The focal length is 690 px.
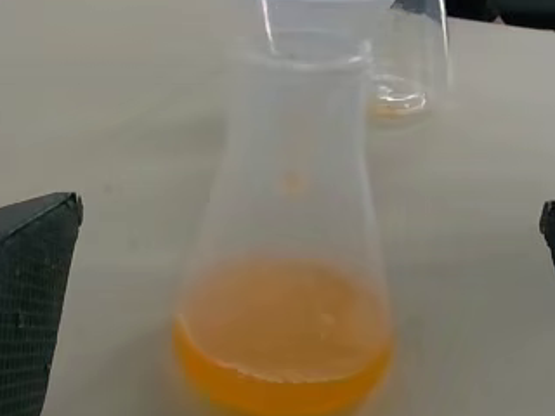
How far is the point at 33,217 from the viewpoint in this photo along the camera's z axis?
3.34 inches

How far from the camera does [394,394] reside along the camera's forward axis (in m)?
0.26

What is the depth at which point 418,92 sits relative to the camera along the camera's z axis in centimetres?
49.2

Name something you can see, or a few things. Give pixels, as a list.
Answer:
- funnel (306, 2)

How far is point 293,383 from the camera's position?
0.810ft

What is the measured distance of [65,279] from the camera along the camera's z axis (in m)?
0.09

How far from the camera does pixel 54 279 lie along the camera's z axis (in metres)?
0.09

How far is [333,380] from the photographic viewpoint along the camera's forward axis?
0.822 ft

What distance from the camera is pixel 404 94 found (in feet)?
1.60
